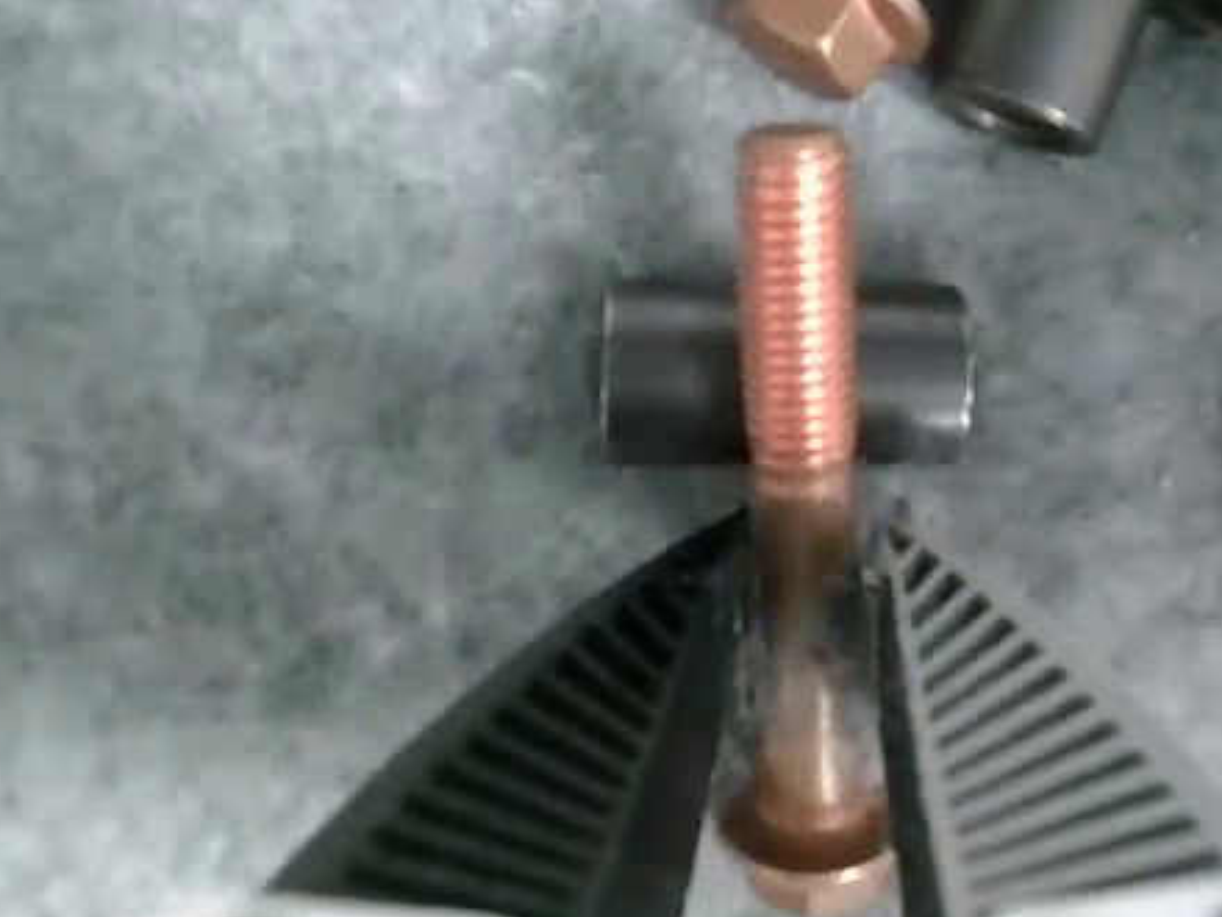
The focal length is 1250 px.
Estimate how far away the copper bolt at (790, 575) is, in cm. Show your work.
Real span ~ 7.5 cm
Edge pixels: (764, 129), (811, 914)
Span in pixels = sqrt((811 - 764)**2 + (914 - 129)**2) = 786 px
Depth = focal length * real span / span in pixels = 1250 * 7.5 / 786 = 11.9 cm
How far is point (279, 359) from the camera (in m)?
0.13
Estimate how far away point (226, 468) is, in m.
0.13
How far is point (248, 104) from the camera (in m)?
0.13
